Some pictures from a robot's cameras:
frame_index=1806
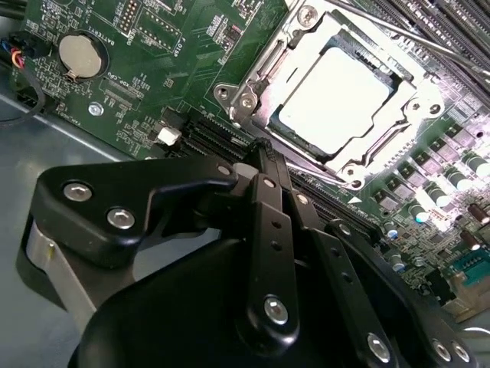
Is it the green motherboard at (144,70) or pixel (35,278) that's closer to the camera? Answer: Pixel (35,278).
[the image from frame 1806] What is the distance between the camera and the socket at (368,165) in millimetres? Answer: Approximately 170 millimetres.
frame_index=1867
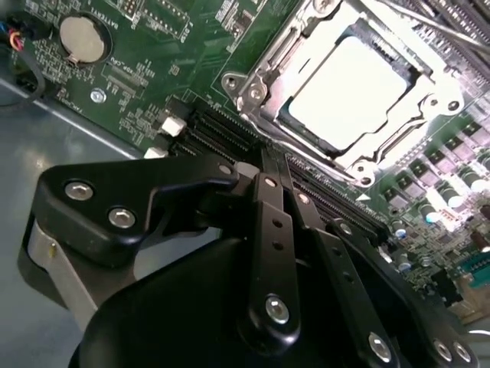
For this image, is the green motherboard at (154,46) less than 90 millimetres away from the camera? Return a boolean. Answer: False
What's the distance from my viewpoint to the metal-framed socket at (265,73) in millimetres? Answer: Approximately 141 millimetres.
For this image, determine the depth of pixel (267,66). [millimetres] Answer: Approximately 139 millimetres.
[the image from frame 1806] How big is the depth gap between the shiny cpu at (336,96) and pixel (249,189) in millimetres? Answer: Approximately 29 millimetres.
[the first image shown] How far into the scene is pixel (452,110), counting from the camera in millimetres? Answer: Approximately 157 millimetres.
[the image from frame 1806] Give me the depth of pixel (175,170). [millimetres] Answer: Approximately 102 millimetres.
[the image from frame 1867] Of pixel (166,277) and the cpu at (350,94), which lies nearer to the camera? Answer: Pixel (166,277).
